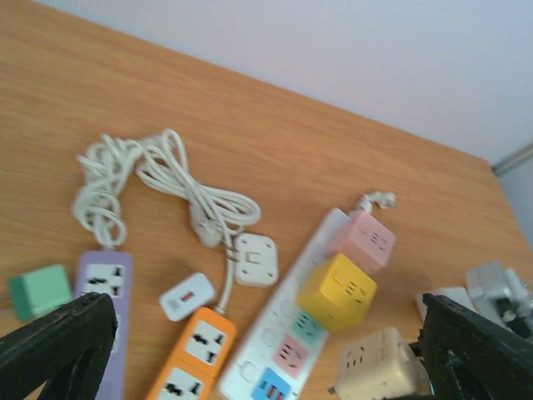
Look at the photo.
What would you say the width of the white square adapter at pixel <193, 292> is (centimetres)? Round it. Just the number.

3

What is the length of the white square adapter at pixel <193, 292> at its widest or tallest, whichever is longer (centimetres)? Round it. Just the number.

5

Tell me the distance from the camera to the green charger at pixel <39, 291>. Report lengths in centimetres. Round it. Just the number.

30

